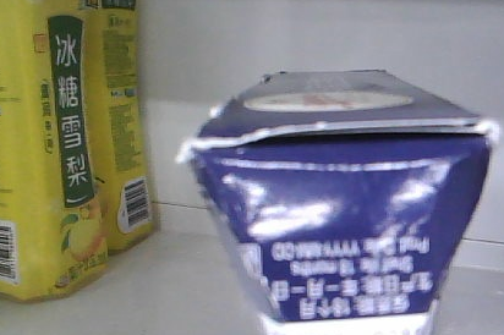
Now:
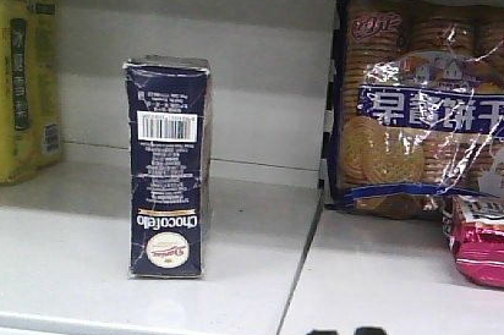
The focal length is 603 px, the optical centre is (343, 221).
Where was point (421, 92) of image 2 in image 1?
out of view
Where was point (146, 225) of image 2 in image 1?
out of view
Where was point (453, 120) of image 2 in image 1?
out of view
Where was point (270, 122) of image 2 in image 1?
hidden
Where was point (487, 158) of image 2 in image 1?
out of view
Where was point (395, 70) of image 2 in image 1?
out of view
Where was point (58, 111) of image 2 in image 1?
[146, 160]
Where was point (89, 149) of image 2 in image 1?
[193, 214]
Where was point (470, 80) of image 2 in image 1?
out of view
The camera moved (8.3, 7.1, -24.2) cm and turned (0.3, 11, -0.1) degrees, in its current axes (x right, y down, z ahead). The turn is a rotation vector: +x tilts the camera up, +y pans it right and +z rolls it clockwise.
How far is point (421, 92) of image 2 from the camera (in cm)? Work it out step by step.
In image 1: out of view, so can't triangulate
Estimated depth ≈ 50.4 cm
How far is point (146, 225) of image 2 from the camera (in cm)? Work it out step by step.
In image 1: out of view, so can't triangulate
Estimated depth ≈ 34.2 cm
